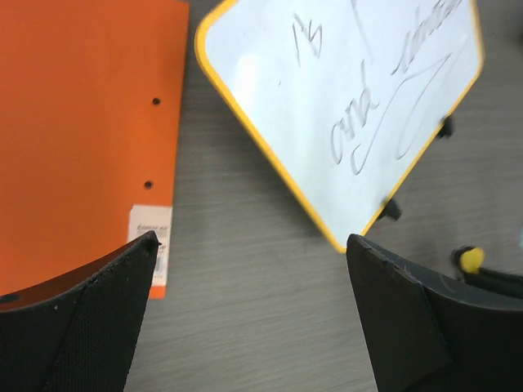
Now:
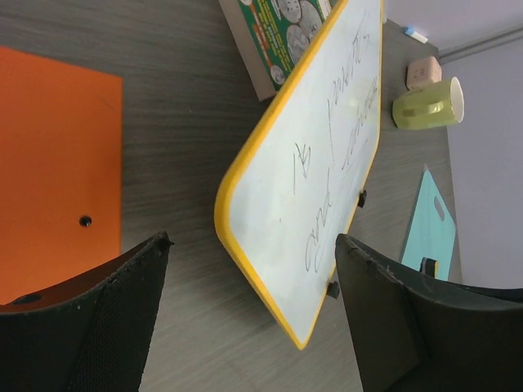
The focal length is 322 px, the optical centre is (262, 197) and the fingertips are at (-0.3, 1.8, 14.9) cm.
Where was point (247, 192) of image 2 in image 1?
[226, 38]
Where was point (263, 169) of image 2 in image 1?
[247, 24]
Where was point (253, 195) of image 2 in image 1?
[235, 43]
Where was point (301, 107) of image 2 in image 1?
out of view
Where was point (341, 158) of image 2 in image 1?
[390, 59]
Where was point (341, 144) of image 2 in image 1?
[387, 44]
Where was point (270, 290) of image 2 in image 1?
[275, 151]
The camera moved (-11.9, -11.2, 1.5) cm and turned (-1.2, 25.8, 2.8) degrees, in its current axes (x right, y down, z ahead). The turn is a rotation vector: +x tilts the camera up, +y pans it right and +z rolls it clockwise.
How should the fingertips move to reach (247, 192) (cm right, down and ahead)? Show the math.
In image 1: (226, 38)
Lens distortion: small
With the camera's turn undone = (226, 38) rotated by (1.2, -25.8, -2.8) degrees = (47, 6)
Shift in x = 47 - 247 = -200 px
Pixels from centre = 47 - 262 = -215 px
Depth = (focal length × move right - pixels from centre × move ahead) / shift = (322 × (-11.9) - (-215) × 1.5) / (-200) = (-3831.8 - (-322.5)) / (-200) = -3509.3 / (-200) = 17.5 cm
Right of the camera = (x - centre x) × depth / focal length = (247 - 262) × 17.5 / 322 = -0.8 cm
Down from the camera = (y - centre y) × depth / focal length = (192 - 197) × 17.5 / 322 = -0.3 cm
From the fingertips = (right, down, depth) - fingertips = (-0.8, -0.3, 17.5) - (-0.3, 1.8, 14.9) = (-0.5, -2.1, 2.6) cm
Between the fingers? no
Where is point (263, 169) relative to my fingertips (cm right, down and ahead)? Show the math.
In image 1: (247, 24)
Lens distortion: small
With the camera's turn undone = (247, 24) rotated by (1.2, -25.8, -2.8) degrees = (75, -6)
Shift in x = 75 - 263 = -188 px
Pixels from centre = 75 - 262 = -187 px
Depth = (focal length × move right - pixels from centre × move ahead) / shift = (322 × (-11.9) - (-187) × 1.5) / (-188) = (-3831.8 - (-280.5)) / (-188) = -3551.3 / (-188) = 18.9 cm
Right of the camera = (x - centre x) × depth / focal length = (263 - 262) × 18.9 / 322 = 0.1 cm
Down from the camera = (y - centre y) × depth / focal length = (169 - 197) × 18.9 / 322 = -1.6 cm
From the fingertips = (right, down, depth) - fingertips = (0.1, -1.6, 18.9) - (-0.3, 1.8, 14.9) = (0.4, -3.4, 4.0) cm
Between the fingers? no
